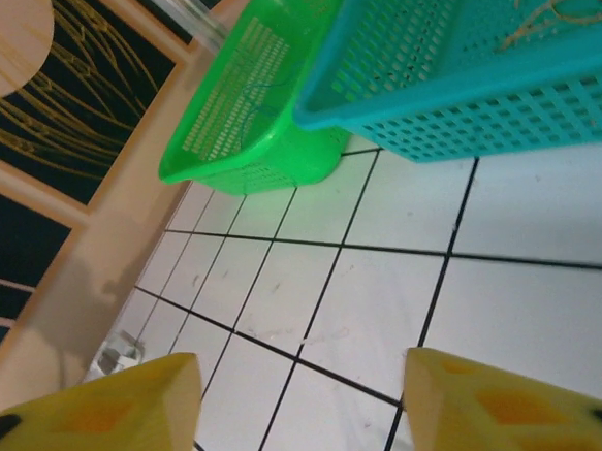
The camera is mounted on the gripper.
> Which one is deeper in the image, the spot at (86,348) or the spot at (234,270)? Answer in a sentence.
Of the spot at (234,270) and the spot at (86,348), the more distant from the viewpoint is the spot at (86,348).
> Work out which of the spot at (448,126) and the spot at (286,66) is closer to the camera. Answer in a sentence.
Of the spot at (448,126) and the spot at (286,66), the lower depth value goes to the spot at (448,126).
> i need the depth for the spot at (193,210)
Answer in a sentence.
In camera coordinates, the spot at (193,210) has a depth of 24.4in.
